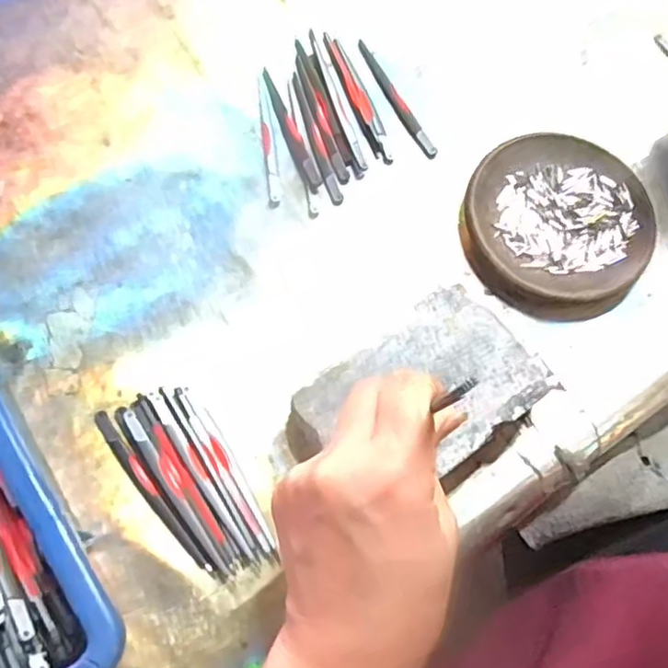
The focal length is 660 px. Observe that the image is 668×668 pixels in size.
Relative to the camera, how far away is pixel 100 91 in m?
0.45

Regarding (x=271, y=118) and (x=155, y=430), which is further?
(x=271, y=118)

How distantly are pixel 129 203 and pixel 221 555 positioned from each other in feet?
0.73

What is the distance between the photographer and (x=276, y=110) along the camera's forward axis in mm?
439

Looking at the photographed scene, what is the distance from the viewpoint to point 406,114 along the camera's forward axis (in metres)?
0.44

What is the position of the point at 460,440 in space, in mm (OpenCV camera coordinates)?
(64, 54, 335)

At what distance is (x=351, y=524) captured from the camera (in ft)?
0.77

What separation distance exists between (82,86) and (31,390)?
0.21 metres

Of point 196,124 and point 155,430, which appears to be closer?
point 155,430

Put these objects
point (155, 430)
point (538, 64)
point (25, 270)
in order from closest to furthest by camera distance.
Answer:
point (155, 430) < point (25, 270) < point (538, 64)

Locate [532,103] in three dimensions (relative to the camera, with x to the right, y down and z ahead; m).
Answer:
(0.133, -0.155, 0.446)

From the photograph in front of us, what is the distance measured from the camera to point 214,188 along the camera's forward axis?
423mm

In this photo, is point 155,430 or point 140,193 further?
point 140,193

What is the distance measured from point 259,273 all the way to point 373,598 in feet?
0.73

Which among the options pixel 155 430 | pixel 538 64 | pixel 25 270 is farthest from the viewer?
pixel 538 64

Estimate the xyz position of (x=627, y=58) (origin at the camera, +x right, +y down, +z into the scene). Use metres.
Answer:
(0.203, -0.191, 0.459)

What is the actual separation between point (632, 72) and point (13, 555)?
47.2 cm

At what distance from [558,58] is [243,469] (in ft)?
1.16

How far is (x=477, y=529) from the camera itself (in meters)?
0.36

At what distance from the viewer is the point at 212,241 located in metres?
0.41

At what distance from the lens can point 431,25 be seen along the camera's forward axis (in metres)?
0.47

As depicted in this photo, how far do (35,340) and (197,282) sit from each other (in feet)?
0.33

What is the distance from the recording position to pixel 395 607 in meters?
0.23
